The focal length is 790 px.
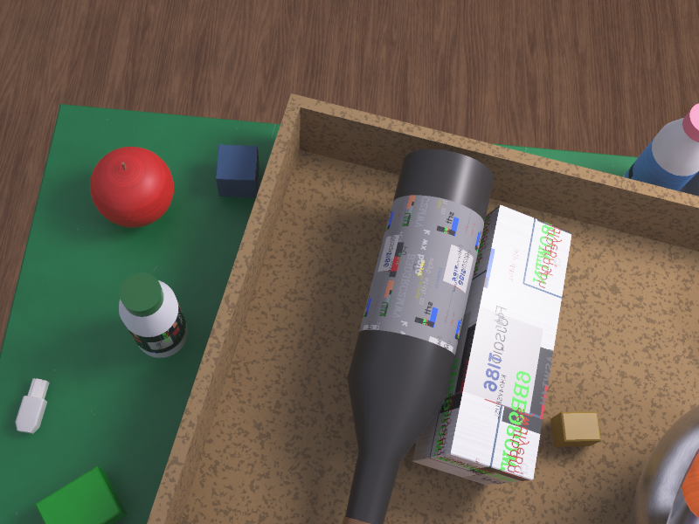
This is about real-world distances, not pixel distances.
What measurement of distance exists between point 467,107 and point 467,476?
4.533 ft

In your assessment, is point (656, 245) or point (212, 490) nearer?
point (212, 490)

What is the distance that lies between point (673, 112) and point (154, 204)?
160.1 centimetres

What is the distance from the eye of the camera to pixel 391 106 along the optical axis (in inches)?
73.72

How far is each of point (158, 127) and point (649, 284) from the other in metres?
0.475

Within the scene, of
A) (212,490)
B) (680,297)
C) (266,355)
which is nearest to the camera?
(212,490)

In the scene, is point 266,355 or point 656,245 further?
point 656,245

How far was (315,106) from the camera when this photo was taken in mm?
680

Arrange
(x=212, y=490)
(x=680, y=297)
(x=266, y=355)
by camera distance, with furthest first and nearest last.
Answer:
1. (x=680, y=297)
2. (x=266, y=355)
3. (x=212, y=490)

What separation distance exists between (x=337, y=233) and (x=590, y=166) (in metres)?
0.255

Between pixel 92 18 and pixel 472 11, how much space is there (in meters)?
0.932

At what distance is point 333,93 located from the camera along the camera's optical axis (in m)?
1.876

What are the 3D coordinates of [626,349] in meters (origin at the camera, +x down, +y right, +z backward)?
(0.077, 0.242, -0.692)

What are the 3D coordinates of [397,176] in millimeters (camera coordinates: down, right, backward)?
(-80, 45, -741)

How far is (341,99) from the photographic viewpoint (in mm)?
1872

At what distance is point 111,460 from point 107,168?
23.7 centimetres

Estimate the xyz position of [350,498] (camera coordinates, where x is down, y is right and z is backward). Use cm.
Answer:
(17.2, 0.1, -57.7)

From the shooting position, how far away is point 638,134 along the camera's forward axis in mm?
1890

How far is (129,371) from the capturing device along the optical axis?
0.659 metres

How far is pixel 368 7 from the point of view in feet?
6.488

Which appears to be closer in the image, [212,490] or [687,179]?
[212,490]

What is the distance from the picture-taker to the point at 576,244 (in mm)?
727

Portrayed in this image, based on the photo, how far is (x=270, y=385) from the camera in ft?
2.164
